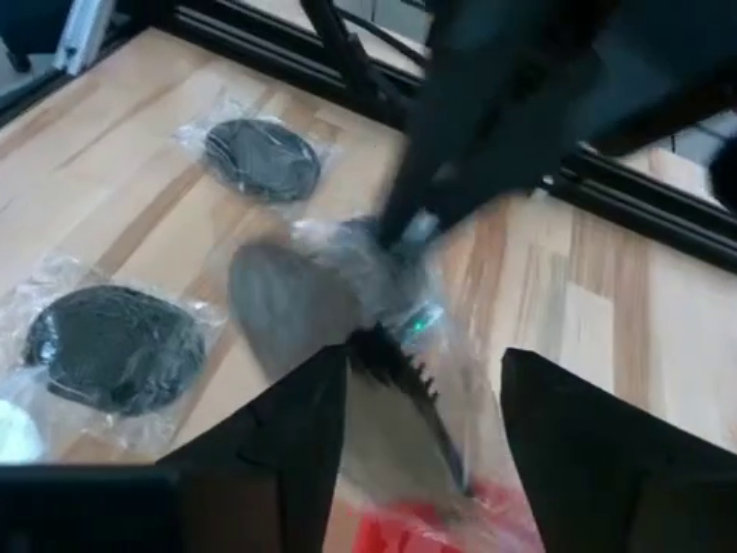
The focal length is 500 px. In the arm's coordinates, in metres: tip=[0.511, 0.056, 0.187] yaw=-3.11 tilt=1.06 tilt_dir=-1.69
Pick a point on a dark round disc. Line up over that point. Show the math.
Dark round disc: at (118, 344)
Going straight down, the gripper lands at: (365, 449)
Offset right in the picture ≈ -0.117 m
Offset up in the picture ≈ 0.096 m
Picture right, in the arm's axes = (cos(yaw), sin(yaw)) = (cos(-3.11), sin(-3.11)) = (-1.000, -0.032)
Picture up, in the arm's axes = (-sin(yaw), cos(yaw)) = (0.032, -1.000)
Move = offset right × picture right + offset up × picture up = -0.117 × (-1.000, -0.032) + 0.096 × (0.032, -1.000) = (0.120, -0.092) m
Goal = tip + move = (0.511, 0.056) + (0.120, -0.092) = (0.631, -0.036) m
Distance to move = √(0.120² + (-0.092)²) = 0.151 m
Lined up already (within 0.02 m)? 0.151 ≥ 0.02, so no
